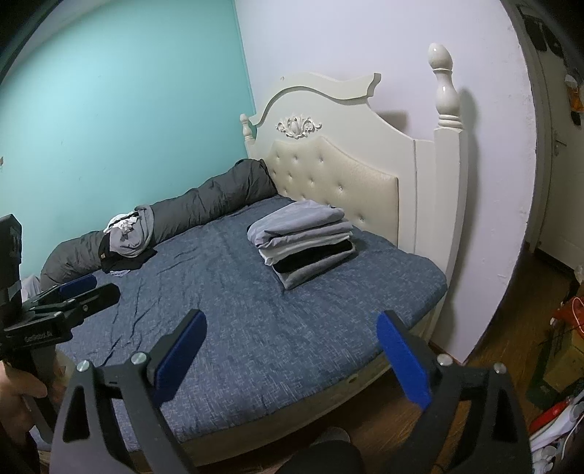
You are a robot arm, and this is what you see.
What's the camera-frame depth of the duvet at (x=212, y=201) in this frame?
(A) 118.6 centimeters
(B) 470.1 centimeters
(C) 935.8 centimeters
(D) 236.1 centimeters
(A) 118.6 centimeters
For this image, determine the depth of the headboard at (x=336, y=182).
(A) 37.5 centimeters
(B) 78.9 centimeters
(B) 78.9 centimeters
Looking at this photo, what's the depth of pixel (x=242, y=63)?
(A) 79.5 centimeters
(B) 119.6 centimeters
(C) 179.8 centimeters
(B) 119.6 centimeters
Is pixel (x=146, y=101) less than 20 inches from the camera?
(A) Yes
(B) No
(B) No
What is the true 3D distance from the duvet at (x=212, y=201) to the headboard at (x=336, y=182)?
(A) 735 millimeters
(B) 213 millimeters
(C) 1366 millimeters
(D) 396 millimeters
(A) 735 millimeters
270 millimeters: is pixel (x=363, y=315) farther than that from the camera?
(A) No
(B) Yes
(B) Yes
